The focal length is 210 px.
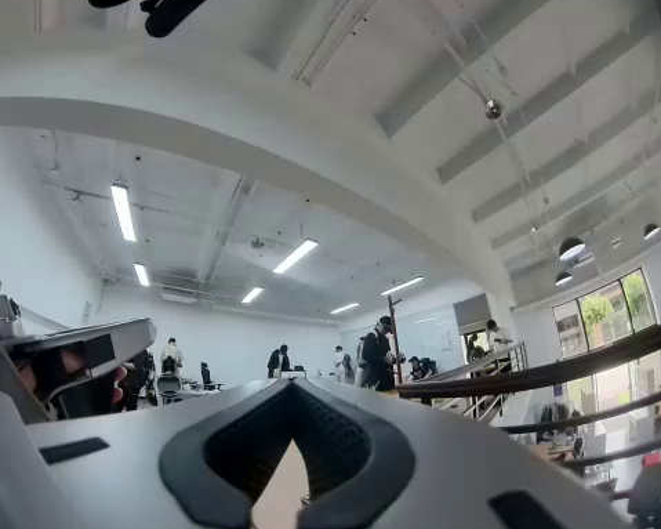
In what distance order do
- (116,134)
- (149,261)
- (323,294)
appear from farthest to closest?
(323,294) → (149,261) → (116,134)

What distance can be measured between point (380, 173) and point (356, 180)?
1.578 feet

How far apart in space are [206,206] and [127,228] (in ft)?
4.196

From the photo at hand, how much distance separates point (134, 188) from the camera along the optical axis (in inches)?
88.50

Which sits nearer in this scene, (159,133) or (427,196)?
(159,133)

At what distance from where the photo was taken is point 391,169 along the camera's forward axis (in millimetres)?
2038

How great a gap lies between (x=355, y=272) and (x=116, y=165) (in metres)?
5.831

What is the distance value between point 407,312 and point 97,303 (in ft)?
29.581

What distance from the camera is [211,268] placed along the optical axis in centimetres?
468.4

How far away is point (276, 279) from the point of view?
6093 mm

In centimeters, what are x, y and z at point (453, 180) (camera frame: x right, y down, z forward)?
(203.2, -136.9, 318.3)

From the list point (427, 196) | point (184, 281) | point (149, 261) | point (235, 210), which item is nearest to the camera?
point (427, 196)

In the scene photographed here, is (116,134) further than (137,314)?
No

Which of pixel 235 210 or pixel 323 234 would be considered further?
pixel 323 234

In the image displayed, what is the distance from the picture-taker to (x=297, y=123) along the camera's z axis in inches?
51.73

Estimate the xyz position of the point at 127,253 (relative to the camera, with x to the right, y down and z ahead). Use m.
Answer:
(-4.635, -0.337, 3.470)

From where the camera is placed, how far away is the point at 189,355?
4.727m

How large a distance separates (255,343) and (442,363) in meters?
5.350

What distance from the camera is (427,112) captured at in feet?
7.635

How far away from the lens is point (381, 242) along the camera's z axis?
4821mm

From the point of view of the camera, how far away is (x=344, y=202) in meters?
1.422

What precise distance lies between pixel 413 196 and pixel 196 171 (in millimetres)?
2735

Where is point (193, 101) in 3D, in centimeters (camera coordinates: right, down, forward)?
(-69.5, -91.2, 82.8)
